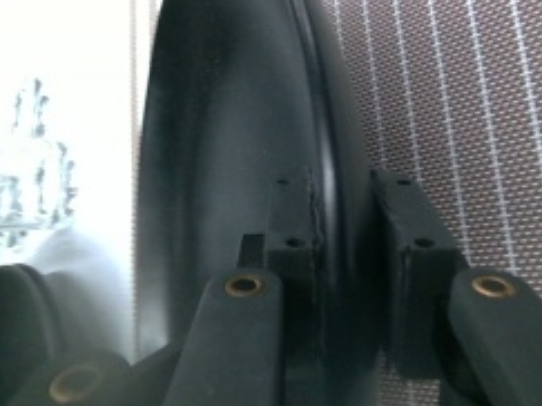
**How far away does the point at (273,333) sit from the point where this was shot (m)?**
0.063 metres

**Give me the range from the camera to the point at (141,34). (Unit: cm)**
29.4 centimetres

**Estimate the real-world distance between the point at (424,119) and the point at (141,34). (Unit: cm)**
20.2 centimetres

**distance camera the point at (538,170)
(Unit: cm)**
13.1 centimetres

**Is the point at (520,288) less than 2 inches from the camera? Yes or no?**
No

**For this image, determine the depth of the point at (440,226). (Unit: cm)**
8.1 centimetres

